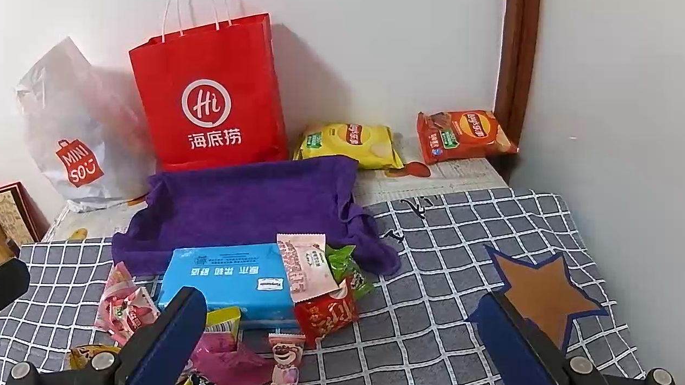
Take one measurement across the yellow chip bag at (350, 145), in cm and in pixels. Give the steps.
Real span ≈ 16.4 cm
Opposite edges: (301, 143), (393, 148)
Span in the image = √((393 − 301)² + (148 − 143)²) = 92 px
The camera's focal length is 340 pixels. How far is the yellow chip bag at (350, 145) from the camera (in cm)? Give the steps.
Distance from the camera = focal length × real span ÷ span in the image = 340 × 16.4 ÷ 92 = 60.6 cm
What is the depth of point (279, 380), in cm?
27.5
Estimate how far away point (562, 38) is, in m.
0.445
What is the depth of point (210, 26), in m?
0.495
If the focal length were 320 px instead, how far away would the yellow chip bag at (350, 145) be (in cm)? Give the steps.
Distance from the camera = focal length × real span ÷ span in the image = 320 × 16.4 ÷ 92 = 57.0 cm
